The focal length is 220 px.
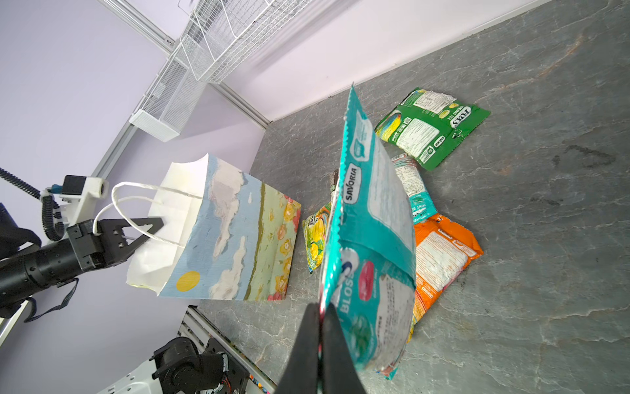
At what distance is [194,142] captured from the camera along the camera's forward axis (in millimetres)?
794

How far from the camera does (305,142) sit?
0.706 metres

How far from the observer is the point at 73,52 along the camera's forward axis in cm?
59.2

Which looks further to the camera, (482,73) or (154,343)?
(154,343)

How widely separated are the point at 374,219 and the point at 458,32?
0.570 m

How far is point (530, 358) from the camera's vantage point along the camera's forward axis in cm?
23.7

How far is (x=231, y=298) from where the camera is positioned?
0.379 metres

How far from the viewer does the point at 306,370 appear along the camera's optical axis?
0.061 meters

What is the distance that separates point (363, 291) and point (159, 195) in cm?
43.1

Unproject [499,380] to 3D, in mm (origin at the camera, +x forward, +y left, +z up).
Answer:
(244, -200, -197)

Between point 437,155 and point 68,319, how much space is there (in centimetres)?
93.9

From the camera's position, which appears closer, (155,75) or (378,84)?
(378,84)

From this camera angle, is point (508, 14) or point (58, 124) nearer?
point (508, 14)

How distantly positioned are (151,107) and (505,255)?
917mm

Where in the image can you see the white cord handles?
(121, 211)

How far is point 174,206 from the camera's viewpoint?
0.399 meters

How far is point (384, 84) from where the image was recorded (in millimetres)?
571

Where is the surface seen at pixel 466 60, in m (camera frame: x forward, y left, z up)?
(0.440, -0.294, 0.241)
